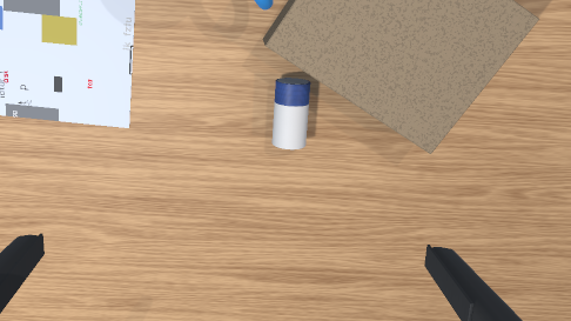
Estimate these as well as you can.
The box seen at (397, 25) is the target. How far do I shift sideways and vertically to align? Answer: right: 10.5 cm, then up: 3.7 cm
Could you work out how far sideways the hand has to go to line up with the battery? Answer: right: 3.9 cm
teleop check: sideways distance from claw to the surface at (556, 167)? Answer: right: 25.5 cm
